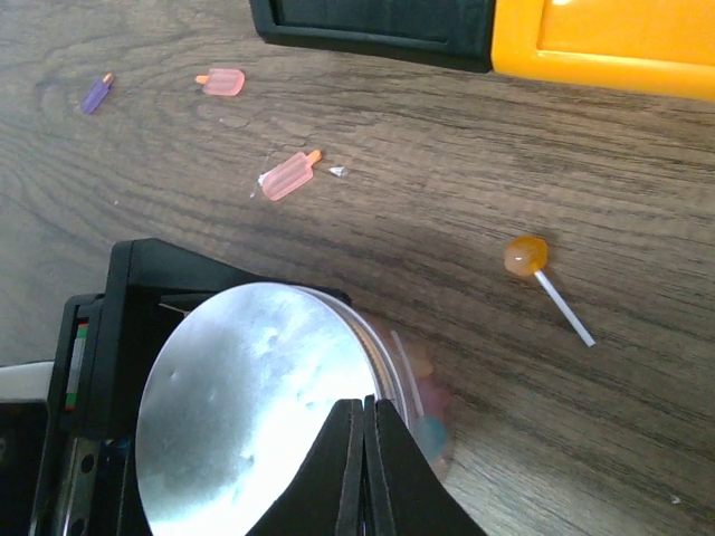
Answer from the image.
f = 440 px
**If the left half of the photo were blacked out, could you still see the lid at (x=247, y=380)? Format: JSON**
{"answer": "no"}

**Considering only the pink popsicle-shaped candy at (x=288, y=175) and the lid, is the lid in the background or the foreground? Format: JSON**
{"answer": "the foreground"}

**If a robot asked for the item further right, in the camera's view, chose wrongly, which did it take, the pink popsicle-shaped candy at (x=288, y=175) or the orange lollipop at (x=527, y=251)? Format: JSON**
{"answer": "the pink popsicle-shaped candy"}

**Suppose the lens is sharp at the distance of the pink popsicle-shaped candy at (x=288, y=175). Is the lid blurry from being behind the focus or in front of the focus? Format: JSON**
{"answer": "in front of the focus"}

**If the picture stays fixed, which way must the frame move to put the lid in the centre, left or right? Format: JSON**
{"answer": "left"}

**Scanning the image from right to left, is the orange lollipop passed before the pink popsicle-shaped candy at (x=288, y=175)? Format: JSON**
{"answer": "yes"}

